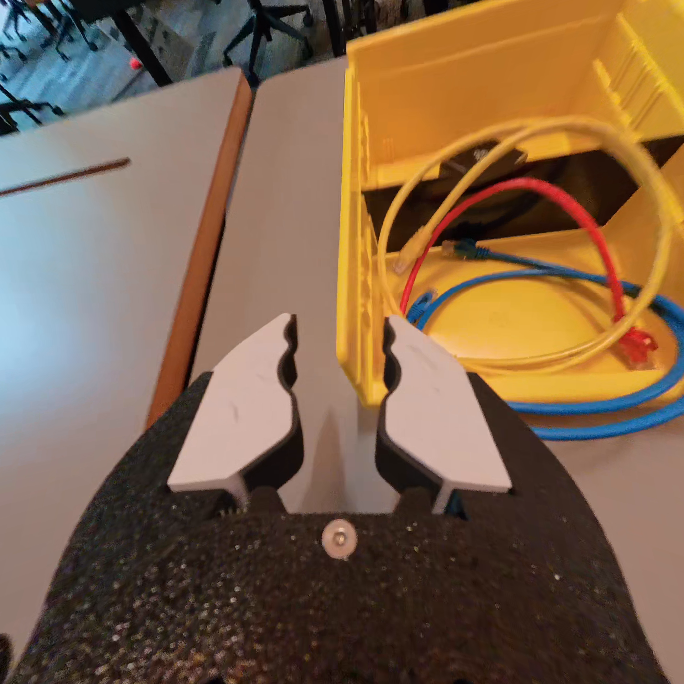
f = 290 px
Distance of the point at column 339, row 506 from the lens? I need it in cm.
Approx. 21.0 cm.

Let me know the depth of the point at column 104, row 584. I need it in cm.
Approx. 4.7 cm.

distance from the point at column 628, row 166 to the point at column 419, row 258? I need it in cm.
Approx. 13.0 cm.

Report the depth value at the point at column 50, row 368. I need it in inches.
Approx. 11.8 in.

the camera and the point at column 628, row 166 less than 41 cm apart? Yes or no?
Yes.

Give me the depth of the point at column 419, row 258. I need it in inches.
Approx. 9.0 in.

